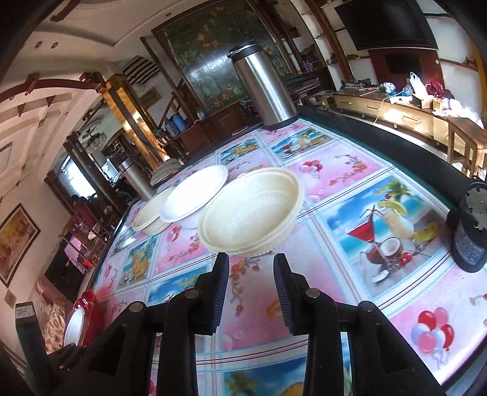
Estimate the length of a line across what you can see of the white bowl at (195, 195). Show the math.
Physical size ~ 15.2 cm
Edges: (160, 219), (226, 167)
Size in the image = sqrt((226 - 160)**2 + (219 - 167)**2) = 84 px
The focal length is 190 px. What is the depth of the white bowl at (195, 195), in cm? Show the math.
Depth = focal length * physical size / size in the image = 190 * 15.2 / 84 = 34.4 cm
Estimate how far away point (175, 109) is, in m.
2.957
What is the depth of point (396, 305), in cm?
10.4
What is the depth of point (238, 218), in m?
0.292
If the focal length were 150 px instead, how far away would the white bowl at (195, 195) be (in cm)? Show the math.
Depth = focal length * physical size / size in the image = 150 * 15.2 / 84 = 27.1 cm
